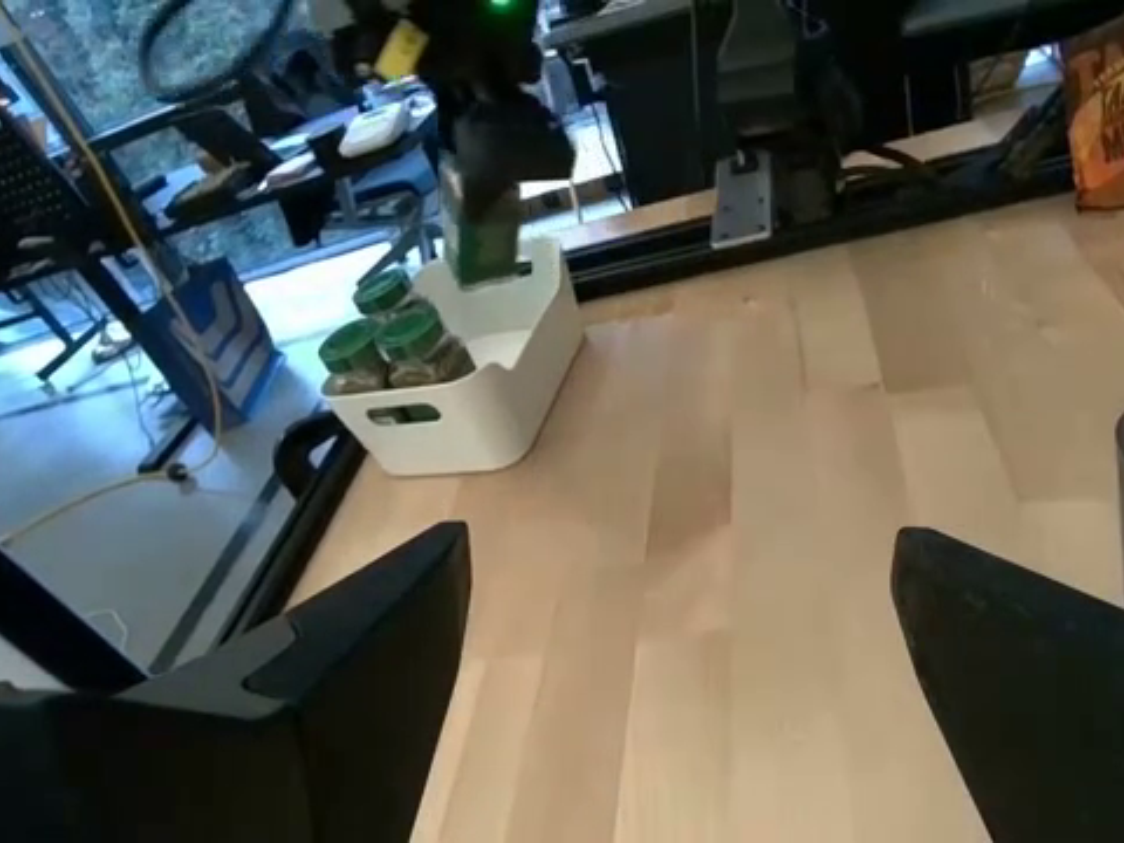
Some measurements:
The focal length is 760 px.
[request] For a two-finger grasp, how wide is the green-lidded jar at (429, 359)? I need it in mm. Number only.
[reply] 45
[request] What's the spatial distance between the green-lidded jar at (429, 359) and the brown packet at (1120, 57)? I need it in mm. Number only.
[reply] 483
